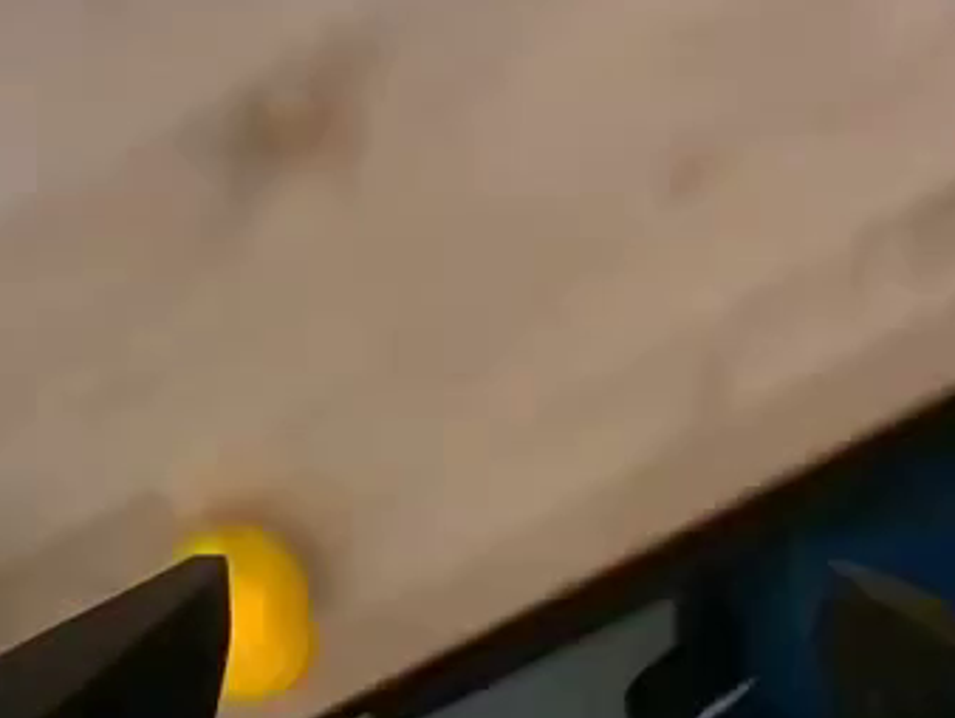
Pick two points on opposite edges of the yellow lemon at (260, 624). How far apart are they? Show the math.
Actual size: about 5.7 cm
Endpoints: (231, 526), (281, 691)
Size in the image = sqrt((281 - 231)^2 + (691 - 526)^2) = 172 px
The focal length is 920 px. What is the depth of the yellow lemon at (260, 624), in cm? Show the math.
Distance from the camera = focal length * actual size / size in the image = 920 * 5.7 / 172 = 30.5 cm
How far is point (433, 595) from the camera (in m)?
0.36
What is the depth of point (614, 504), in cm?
35.0
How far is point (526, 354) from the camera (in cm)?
30.0
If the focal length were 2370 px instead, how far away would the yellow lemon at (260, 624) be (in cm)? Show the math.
Distance from the camera = focal length * actual size / size in the image = 2370 * 5.7 / 172 = 78.5 cm
